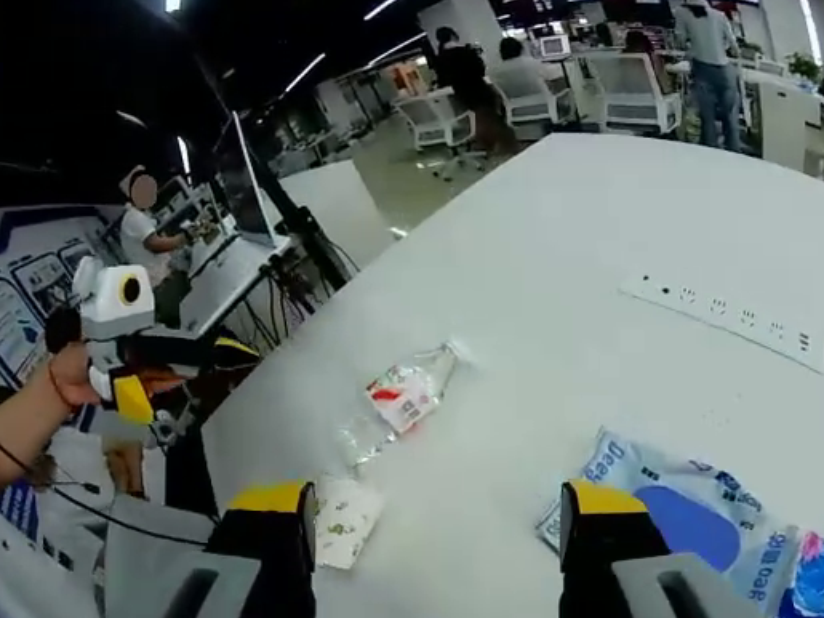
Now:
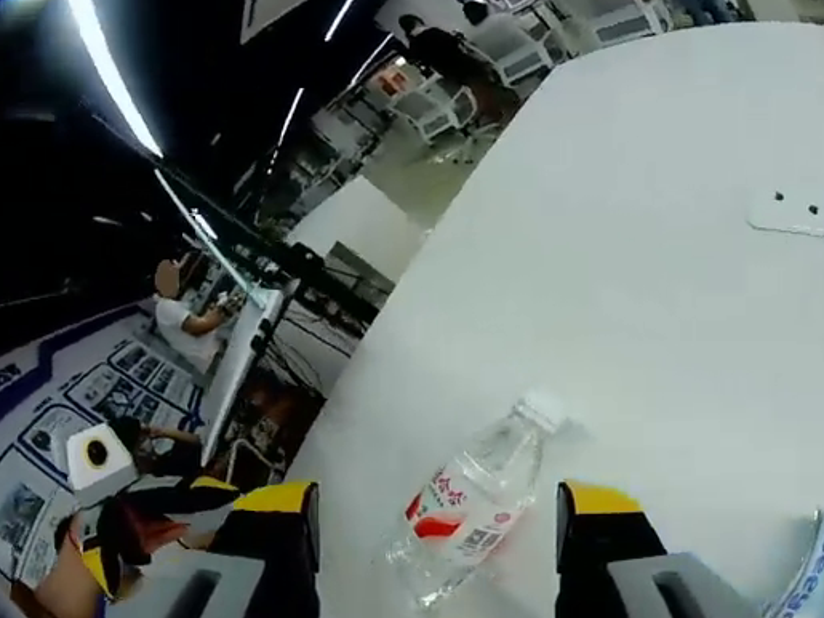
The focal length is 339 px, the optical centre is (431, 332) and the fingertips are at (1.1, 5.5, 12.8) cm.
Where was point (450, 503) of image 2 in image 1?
[397, 381]
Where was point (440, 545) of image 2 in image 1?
[385, 406]
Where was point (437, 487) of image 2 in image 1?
[391, 374]
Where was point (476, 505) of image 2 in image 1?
[413, 384]
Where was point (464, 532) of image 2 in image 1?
[402, 400]
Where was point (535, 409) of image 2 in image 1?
[456, 347]
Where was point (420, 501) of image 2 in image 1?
[377, 382]
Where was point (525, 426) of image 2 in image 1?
[447, 353]
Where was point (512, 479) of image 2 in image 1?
[435, 379]
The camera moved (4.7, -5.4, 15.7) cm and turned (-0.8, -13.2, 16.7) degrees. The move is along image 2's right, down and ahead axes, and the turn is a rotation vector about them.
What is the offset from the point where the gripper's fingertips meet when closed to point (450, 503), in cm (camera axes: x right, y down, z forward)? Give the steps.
Same point in image 1: (397, 381)
Lens distortion: too large to triangulate
Estimated depth: about 17.2 cm
Right of the camera: about 1.0 cm
Down from the camera: about 9.6 cm
Offset = (right, down, depth) - fingertips = (1.0, 9.6, 17.2) - (1.1, 5.5, 12.8) = (-0.1, 4.1, 4.4) cm
Would closing now pinch that exact spot? no
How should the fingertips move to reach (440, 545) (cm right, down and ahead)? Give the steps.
Same point in image 1: (385, 406)
Lens distortion: too large to triangulate
Estimated depth: about 16.4 cm
Right of the camera: about 0.5 cm
Down from the camera: about 12.0 cm
Offset = (right, down, depth) - fingertips = (0.5, 12.0, 16.4) - (1.1, 5.5, 12.8) = (-0.6, 6.5, 3.6) cm
Would closing now pinch that exact spot? no
